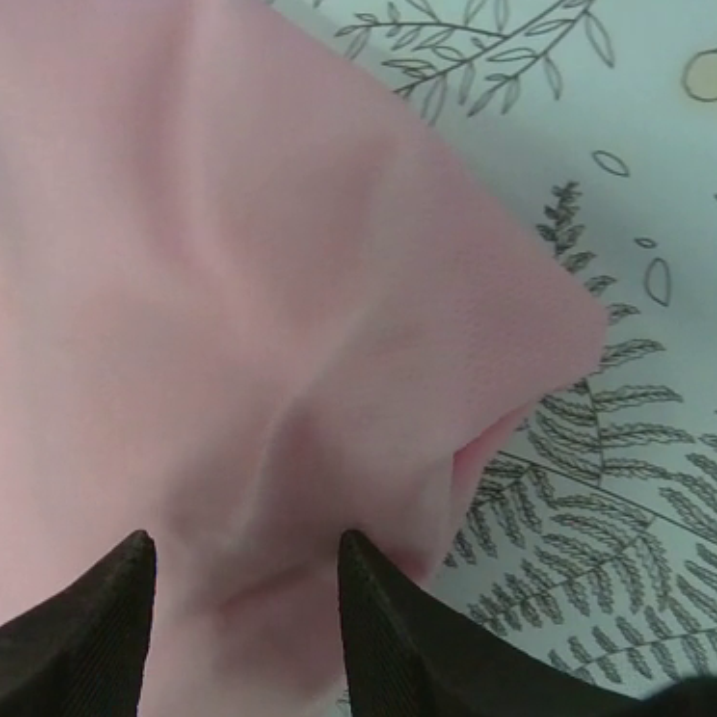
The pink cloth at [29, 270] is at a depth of 15 centimetres.
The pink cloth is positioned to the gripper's left.
